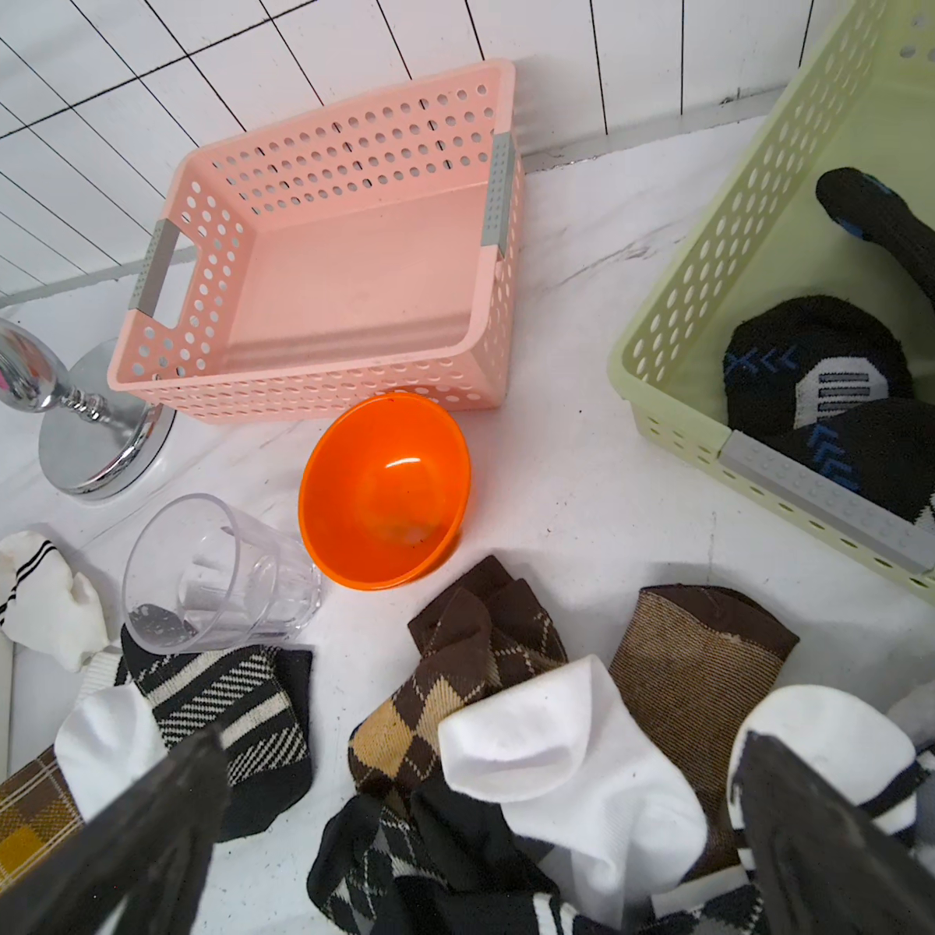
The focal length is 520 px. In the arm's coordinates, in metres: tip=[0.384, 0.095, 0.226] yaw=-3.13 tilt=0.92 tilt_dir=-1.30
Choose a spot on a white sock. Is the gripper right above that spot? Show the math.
White sock: at (550, 751)
Going straight down, the gripper lands at: (596, 737)
Gap right in the image ≈ -0.022 m
Gap up in the image ≈ -0.006 m
Image right, in the arm's axes = (cos(yaw), sin(yaw)) = (cos(-3.13), sin(-3.13)) = (-1.000, -0.012)
Image up, in the arm's axes = (-sin(yaw), cos(yaw)) = (0.012, -1.000)
Move = gap right × image right + gap up × image up = -0.022 × (-1.000, -0.012) + (-0.006) × (0.012, -1.000) = (0.022, 0.006) m
Goal = tip + move = (0.384, 0.095) + (0.022, 0.006) = (0.406, 0.101) m
Length of the move = √(0.022² + 0.006²) = 0.023 m
Lined up (within 0.02 m)? 0.023 ≥ 0.02, so no
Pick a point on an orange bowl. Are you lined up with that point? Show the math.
Orange bowl: at (384, 495)
Going straight down, the gripper lands at: (596, 737)
Gap right in the image ≈ -0.131 m
Gap up in the image ≈ 0.132 m
Image right, in the arm's axes = (cos(yaw), sin(yaw)) = (cos(-3.13), sin(-3.13)) = (-1.000, -0.012)
Image up, in the arm's axes = (-sin(yaw), cos(yaw)) = (0.012, -1.000)
Move = gap right × image right + gap up × image up = -0.131 × (-1.000, -0.012) + 0.132 × (0.012, -1.000) = (0.133, -0.130) m
Goal = tip + move = (0.384, 0.095) + (0.133, -0.130) = (0.517, -0.035) m
Length of the move = √(0.133² + (-0.130)²) = 0.186 m
Lined up (within 0.02 m)? 0.186 ≥ 0.02, so no
